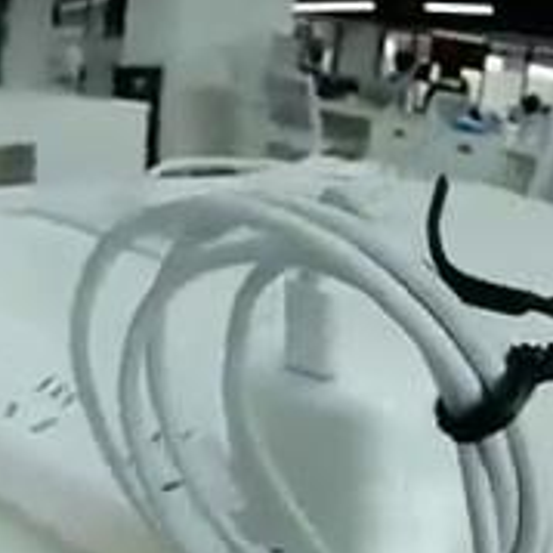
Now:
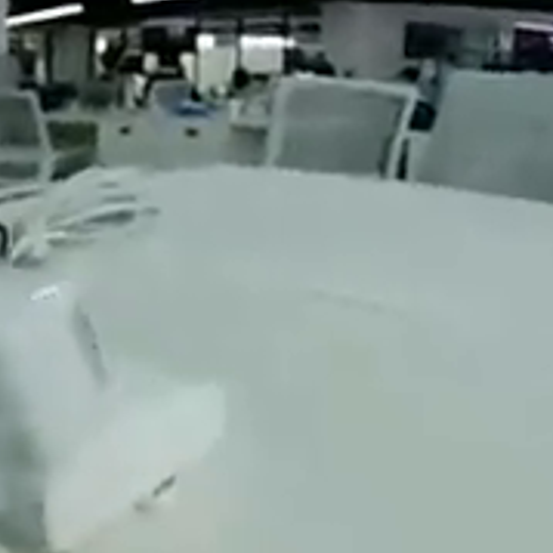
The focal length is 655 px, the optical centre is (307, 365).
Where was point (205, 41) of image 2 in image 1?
[493, 62]
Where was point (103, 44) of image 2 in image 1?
[393, 46]
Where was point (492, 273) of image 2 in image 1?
out of view
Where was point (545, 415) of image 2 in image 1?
out of view
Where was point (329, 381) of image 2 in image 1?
hidden
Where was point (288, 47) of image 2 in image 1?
out of view
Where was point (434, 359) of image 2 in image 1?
out of view
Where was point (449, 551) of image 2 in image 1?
out of view
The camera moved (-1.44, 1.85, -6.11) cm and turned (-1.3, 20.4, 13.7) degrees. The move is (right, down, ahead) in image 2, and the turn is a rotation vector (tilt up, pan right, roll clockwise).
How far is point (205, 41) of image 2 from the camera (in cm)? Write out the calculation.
In image 1: (493, 62)
Lens distortion: too large to triangulate
Estimated depth ~ 444.9 cm
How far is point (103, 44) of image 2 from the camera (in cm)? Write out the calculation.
In image 1: (393, 46)
Lens distortion: too large to triangulate
Estimated depth ~ 457.9 cm
